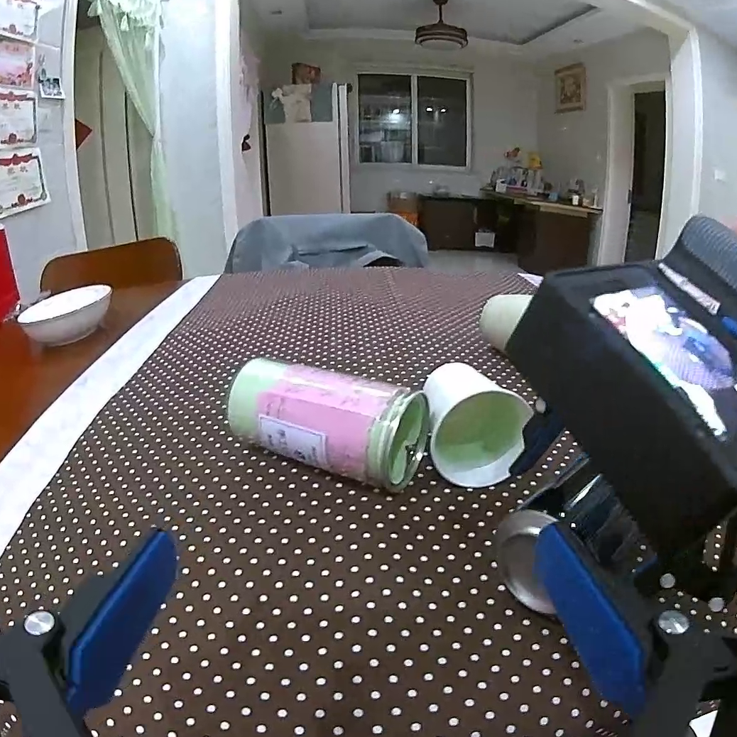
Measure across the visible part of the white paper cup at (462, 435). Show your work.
Real size ≈ 7.3 cm
Edge pixels: (441, 476), (492, 381)
Size in pixels = √((492 - 441)² + (476 - 381)²) = 108 px
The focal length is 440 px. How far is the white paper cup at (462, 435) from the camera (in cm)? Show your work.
Distance = focal length · real size / size in pixels = 440 · 7.3 / 108 = 29.7 cm
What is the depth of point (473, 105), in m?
4.126
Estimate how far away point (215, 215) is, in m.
2.243
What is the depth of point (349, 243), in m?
1.058
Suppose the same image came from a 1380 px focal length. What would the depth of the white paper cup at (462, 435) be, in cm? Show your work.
Distance = focal length · real size / size in pixels = 1380 · 7.3 / 108 = 93.3 cm
